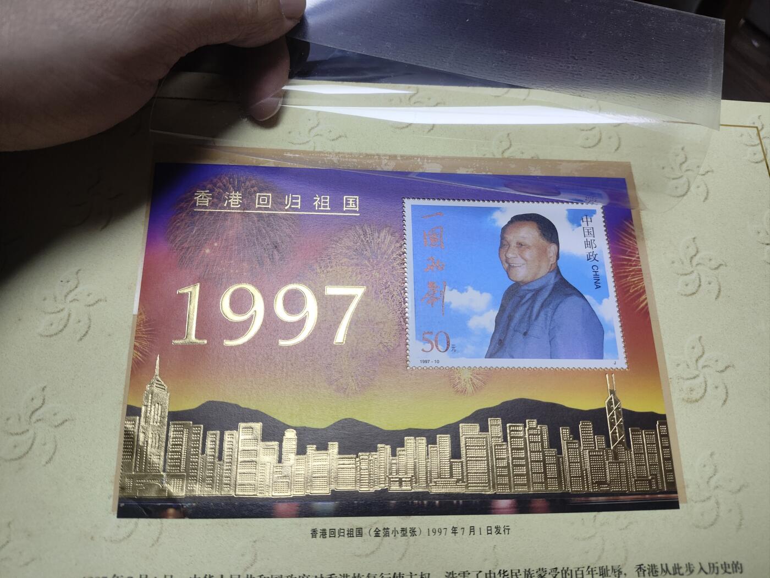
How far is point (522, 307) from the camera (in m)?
0.158
